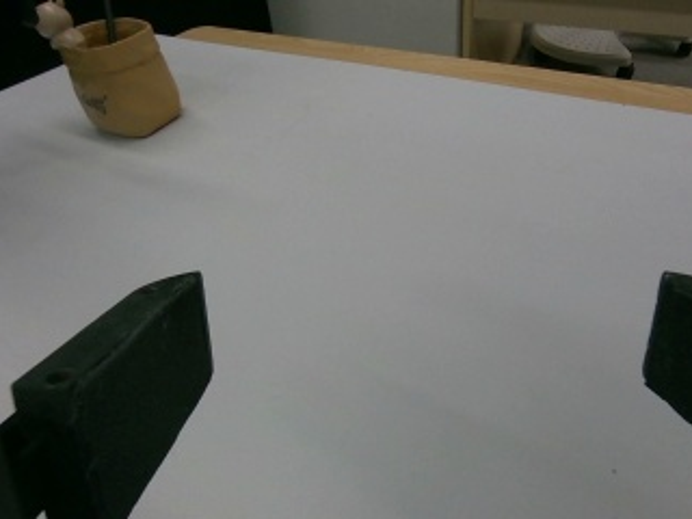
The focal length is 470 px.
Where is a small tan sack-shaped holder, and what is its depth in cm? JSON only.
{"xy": [126, 87], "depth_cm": 37.6}
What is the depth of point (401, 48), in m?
1.561
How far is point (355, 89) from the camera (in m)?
0.438
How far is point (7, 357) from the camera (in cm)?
24.1
